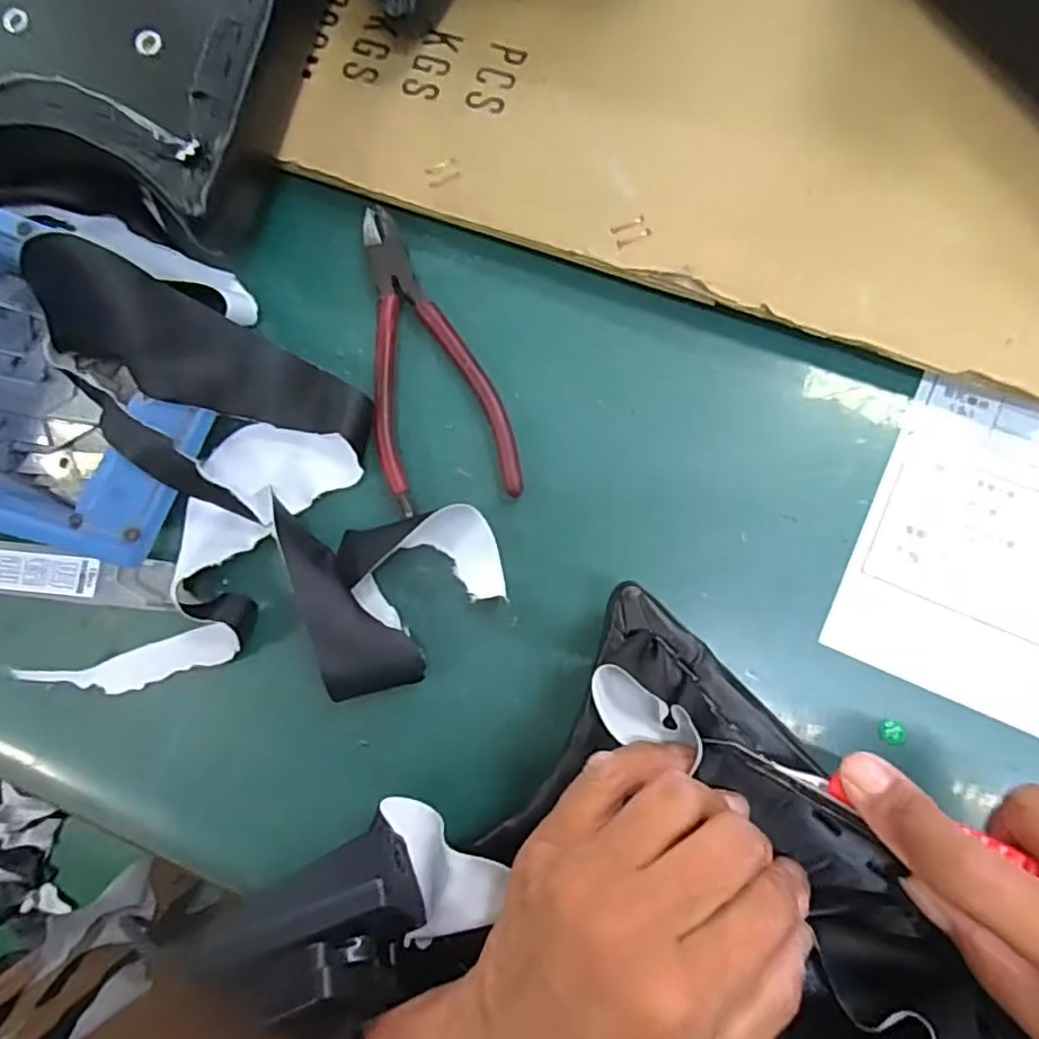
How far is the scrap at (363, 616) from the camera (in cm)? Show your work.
Edge pixels: (292, 593), (505, 593)
True span across the view ≈ 9.3 cm
Span in the image = 505 - 292 = 213 px
Focal length ≈ 650 px
Distance = focal length × true span / span in the image = 650 × 9.3 / 213 = 28.4 cm
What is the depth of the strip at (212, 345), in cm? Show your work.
Edge pixels: (21, 268), (367, 446)
True span across the view ≈ 17.5 cm
Span in the image = √((367 - 21)² + (446 - 268)²) = 389 px
Distance = focal length × true span / span in the image = 650 × 17.5 / 389 = 29.2 cm
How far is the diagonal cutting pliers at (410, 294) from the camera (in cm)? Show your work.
Edge pixels: (365, 210), (414, 512)
True span across the view ≈ 14.6 cm
Span in the image = √((414 - 365)² + (512 - 210)²) = 306 px
Distance = focal length × true span / span in the image = 650 × 14.6 / 306 = 31.0 cm
